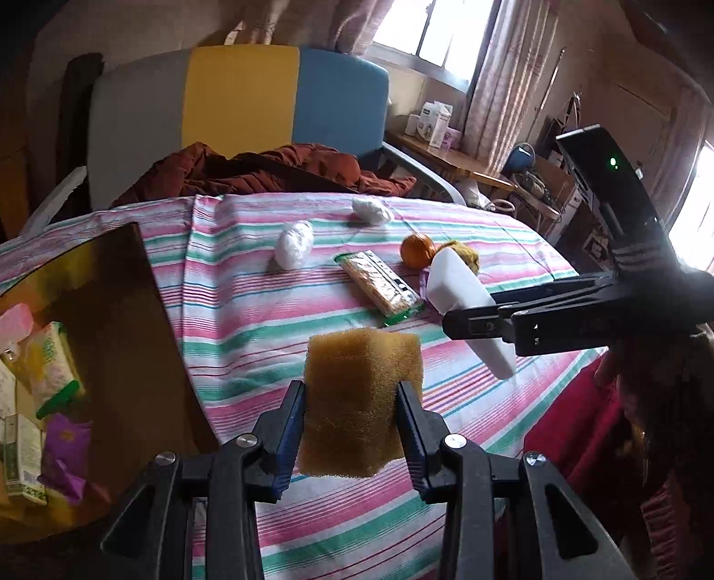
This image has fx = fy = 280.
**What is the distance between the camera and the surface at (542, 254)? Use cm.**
60

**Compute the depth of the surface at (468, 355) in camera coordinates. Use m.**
0.27

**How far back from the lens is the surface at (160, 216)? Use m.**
0.33

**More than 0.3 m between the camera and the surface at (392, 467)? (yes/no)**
No

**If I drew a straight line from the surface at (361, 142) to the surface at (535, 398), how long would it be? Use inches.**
39

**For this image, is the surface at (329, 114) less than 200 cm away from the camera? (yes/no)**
Yes

